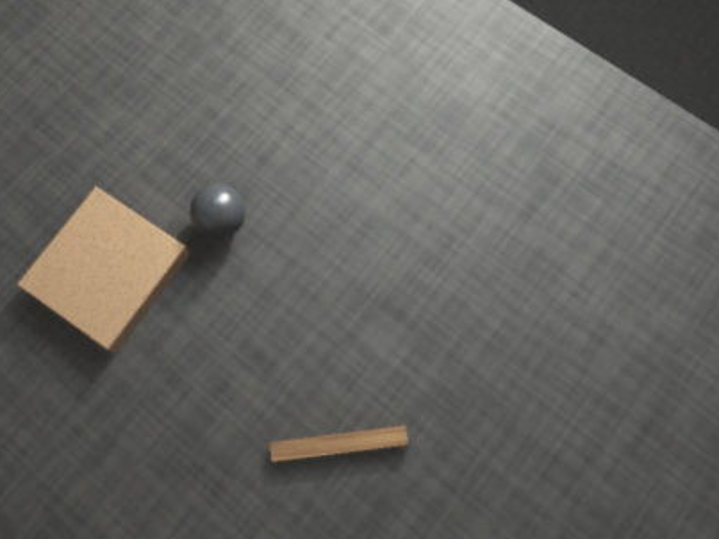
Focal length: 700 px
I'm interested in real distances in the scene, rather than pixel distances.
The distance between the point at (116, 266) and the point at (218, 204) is 8.5 centimeters.
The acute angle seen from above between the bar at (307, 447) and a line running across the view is 8°.
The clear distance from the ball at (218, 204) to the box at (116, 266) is 1.4 centimeters.
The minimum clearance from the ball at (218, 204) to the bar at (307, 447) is 14.3 centimeters.
